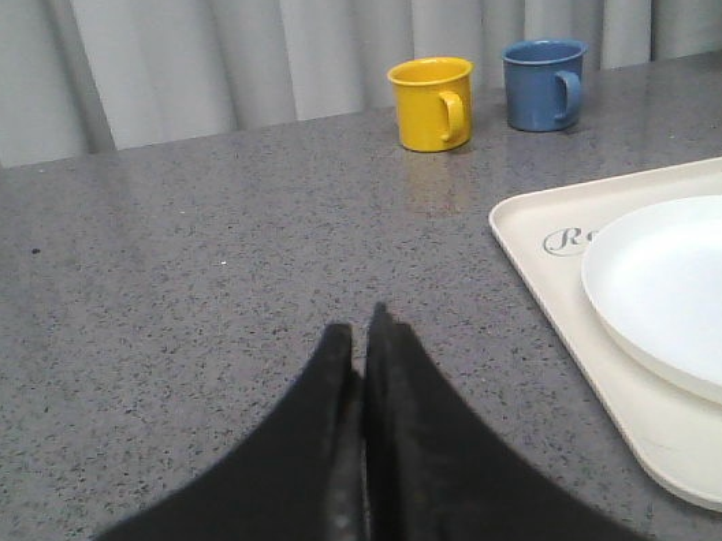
[request] Which is the more faraway one, the spot at x=640, y=480 or the spot at x=108, y=237?
[reply] spot at x=108, y=237
[request] Checking: how far is the spot at x=494, y=67 from my camera right now? (in millimetres) Number only.
[reply] 733
[request] Estimate the camera's range to the spot at x=81, y=10. (in millimetres) Number only.
[reply] 648
[request] Camera-to-spot at x=331, y=375 range? (in millimetres) Number only.
[reply] 101
[request] Please report the distance between the lens and the spot at x=591, y=355. (in millimetres) Number only.
[reply] 346
